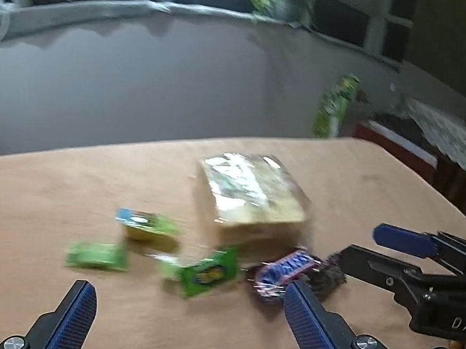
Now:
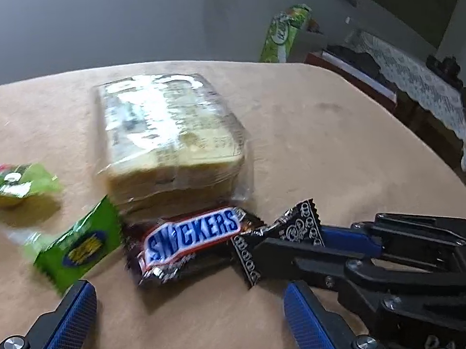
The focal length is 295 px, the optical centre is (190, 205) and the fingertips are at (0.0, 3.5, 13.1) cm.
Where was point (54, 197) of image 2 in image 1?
[174, 238]
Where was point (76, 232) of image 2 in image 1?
[205, 262]
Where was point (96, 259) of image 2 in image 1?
[220, 281]
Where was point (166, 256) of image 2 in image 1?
[274, 282]
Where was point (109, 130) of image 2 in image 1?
[214, 195]
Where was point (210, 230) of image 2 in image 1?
[297, 264]
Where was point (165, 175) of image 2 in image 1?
[257, 228]
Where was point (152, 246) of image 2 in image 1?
[262, 276]
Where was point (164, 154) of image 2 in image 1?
[256, 214]
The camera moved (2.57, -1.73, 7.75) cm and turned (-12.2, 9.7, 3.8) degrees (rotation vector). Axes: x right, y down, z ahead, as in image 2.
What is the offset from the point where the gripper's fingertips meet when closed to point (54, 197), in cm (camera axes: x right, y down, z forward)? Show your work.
Match in image 1: (174, 238)
Lens distortion: too large to triangulate
Depth: about 16.0 cm
Right of the camera: about -8.0 cm
Down from the camera: about -0.5 cm
Offset = (right, down, depth) - fingertips = (-8.0, -0.5, 16.0) - (0.0, 3.5, 13.1) = (-8.0, -4.0, 2.9) cm
Between the fingers? no
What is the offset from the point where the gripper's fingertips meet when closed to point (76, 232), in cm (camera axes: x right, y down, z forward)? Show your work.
Match in image 1: (205, 262)
Lens distortion: too large to triangulate
Depth: about 12.2 cm
Right of the camera: about -5.0 cm
Down from the camera: about 1.2 cm
Offset = (right, down, depth) - fingertips = (-5.0, 1.2, 12.2) - (0.0, 3.5, 13.1) = (-5.0, -2.3, -0.9) cm
Between the fingers? no
